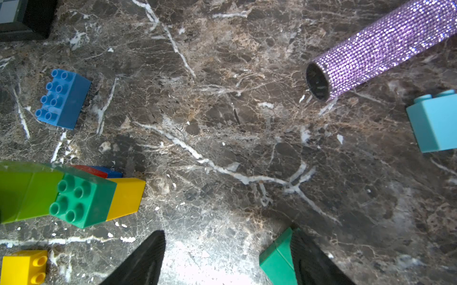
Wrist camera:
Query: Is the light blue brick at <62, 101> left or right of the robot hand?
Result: left
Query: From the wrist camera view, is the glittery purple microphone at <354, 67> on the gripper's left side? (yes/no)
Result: No
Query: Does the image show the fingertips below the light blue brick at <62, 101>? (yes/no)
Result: Yes
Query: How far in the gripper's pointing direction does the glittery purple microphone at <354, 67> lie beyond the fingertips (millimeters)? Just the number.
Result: 75
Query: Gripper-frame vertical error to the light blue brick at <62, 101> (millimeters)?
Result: 47 up
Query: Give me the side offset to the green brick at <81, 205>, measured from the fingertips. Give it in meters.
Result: 0.109 left
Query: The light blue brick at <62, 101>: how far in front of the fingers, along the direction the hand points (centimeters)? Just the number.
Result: 13.0
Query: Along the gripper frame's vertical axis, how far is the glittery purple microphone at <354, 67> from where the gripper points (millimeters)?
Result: 83 up
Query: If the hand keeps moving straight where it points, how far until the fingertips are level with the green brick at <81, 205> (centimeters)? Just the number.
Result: 2.6
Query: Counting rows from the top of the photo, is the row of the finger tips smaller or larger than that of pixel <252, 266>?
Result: Smaller
